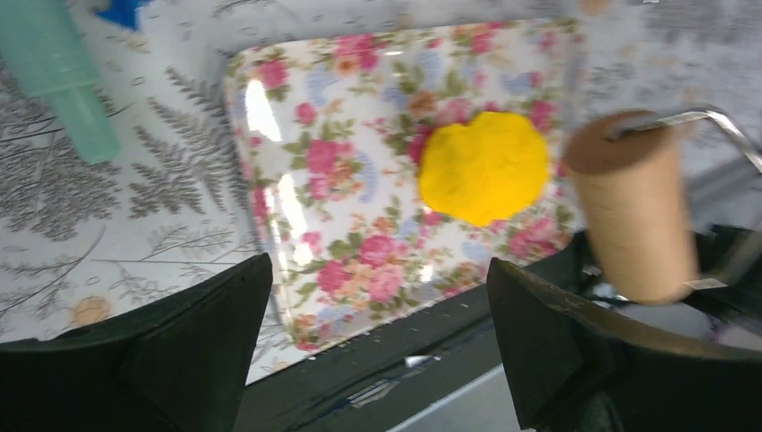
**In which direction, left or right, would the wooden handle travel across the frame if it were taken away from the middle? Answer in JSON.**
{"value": "right"}

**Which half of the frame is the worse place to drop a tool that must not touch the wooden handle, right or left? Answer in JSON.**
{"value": "right"}

